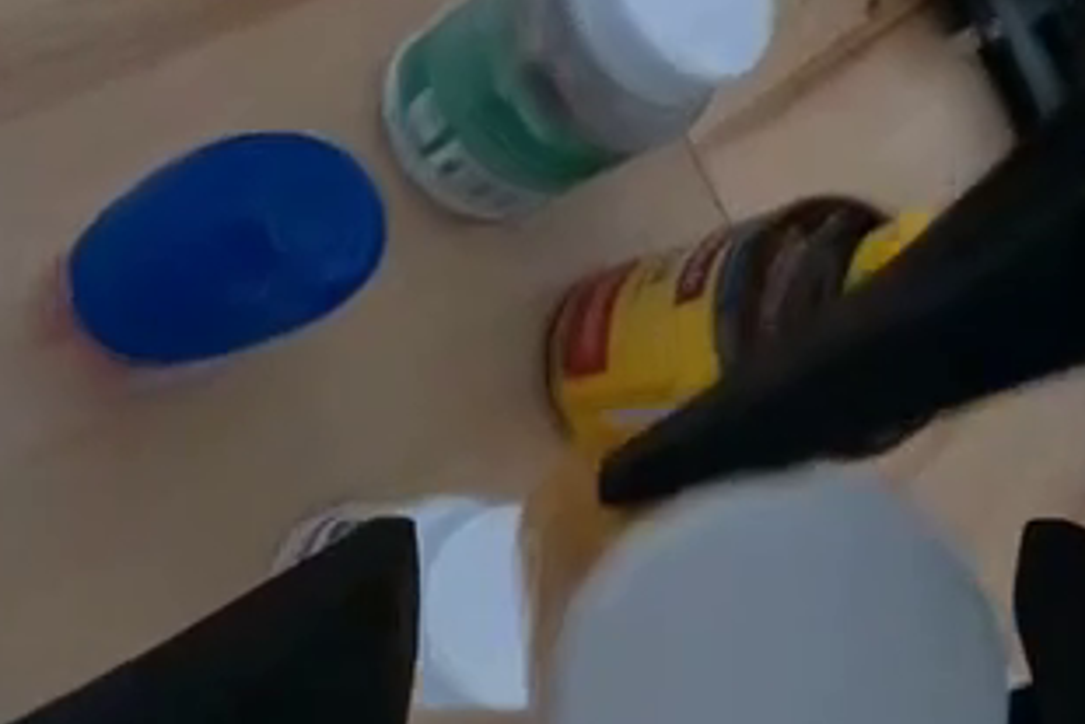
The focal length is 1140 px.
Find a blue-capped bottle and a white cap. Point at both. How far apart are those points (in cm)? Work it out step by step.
Blue-capped bottle: pixel (225, 246), depth ~ 21.4 cm
White cap: pixel (778, 718), depth ~ 10.3 cm
Difference in the image plane ~ 10.6 cm
Depth difference = 21.4 - 10.3 = 11.1 cm
Total distance = sqrt(difference in the image plane**2 + depth difference**2) = sqrt(10.6**2 + 11.1**2) = 15.3 cm
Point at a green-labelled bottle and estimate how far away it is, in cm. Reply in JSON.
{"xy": [589, 33], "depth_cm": 26.0}
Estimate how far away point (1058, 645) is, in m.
0.097
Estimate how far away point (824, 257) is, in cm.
28.3
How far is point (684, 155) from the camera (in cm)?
46.3
